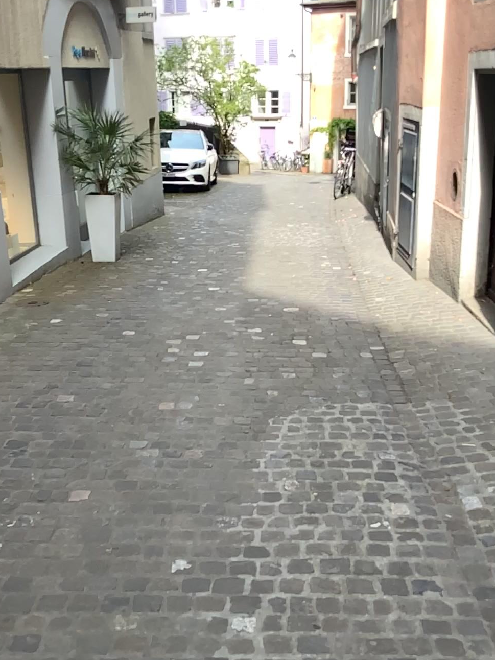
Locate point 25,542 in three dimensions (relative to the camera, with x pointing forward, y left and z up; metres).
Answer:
(2.94, 0.80, -0.76)

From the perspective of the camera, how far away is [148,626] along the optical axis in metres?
2.48

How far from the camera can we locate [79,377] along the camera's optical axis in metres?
4.69

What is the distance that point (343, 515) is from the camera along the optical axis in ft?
10.3

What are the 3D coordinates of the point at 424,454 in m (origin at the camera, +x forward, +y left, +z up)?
(3.65, -0.79, -0.56)

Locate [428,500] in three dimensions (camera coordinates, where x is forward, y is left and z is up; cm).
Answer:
(323, -72, -68)

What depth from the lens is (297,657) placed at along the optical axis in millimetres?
2338

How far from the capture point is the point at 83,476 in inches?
136

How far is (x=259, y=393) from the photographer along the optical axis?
447cm

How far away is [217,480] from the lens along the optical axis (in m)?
3.44

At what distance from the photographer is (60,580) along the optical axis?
8.87 ft

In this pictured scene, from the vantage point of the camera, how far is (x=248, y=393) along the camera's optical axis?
4.48 metres
